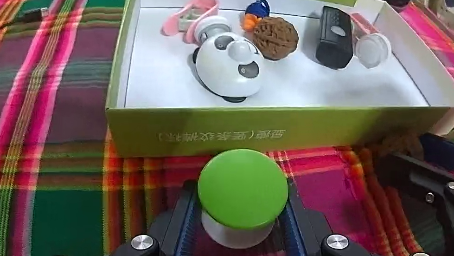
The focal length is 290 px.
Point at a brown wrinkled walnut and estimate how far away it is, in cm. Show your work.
Location: (275, 36)
Edge pixels: (261, 19), (288, 54)
Span in the image = sqrt((288 - 261)**2 + (54 - 19)**2) = 44 px
Real span ~ 3.1 cm
Distance from the camera = focal length * real span / span in the image = 290 * 3.1 / 44 = 20.4 cm
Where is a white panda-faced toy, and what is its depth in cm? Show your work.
Location: (229, 64)
Edge pixels: (203, 84), (245, 38)
Span in the image = sqrt((245 - 203)**2 + (84 - 38)**2) = 62 px
Real span ~ 3.8 cm
Distance from the camera = focal length * real span / span in the image = 290 * 3.8 / 62 = 17.8 cm
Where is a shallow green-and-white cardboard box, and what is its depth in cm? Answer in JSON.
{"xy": [366, 110], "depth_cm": 13.5}
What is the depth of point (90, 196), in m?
0.116
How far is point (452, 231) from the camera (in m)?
0.079
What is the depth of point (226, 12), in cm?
23.2
